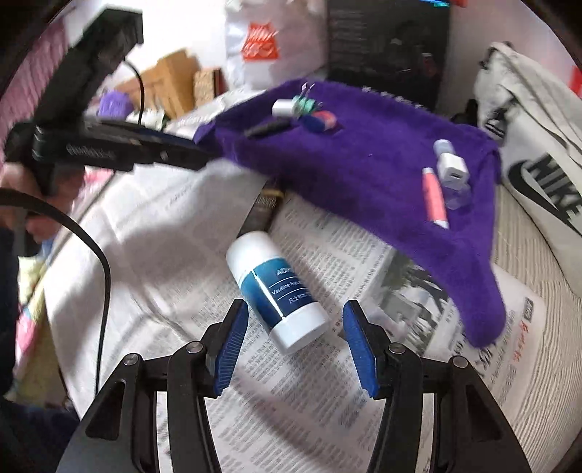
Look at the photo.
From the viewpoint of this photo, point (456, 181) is 17.9 cm away.
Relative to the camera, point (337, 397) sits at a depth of 11.1 cm.
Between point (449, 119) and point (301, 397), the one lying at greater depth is point (449, 119).
